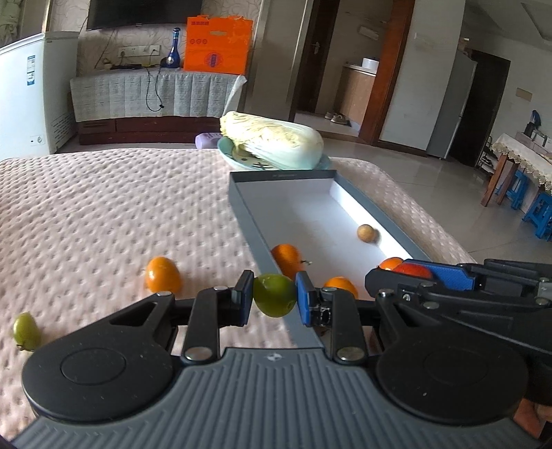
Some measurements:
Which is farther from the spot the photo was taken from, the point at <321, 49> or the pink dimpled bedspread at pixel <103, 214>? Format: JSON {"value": "point at <321, 49>"}
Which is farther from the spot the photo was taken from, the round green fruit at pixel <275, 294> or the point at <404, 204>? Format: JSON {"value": "point at <404, 204>"}
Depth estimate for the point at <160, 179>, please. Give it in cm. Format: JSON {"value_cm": 37.0}
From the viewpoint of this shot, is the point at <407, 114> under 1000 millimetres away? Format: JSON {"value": false}
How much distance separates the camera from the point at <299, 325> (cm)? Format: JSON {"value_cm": 18.2}
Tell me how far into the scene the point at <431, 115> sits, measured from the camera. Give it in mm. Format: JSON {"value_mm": 2455}
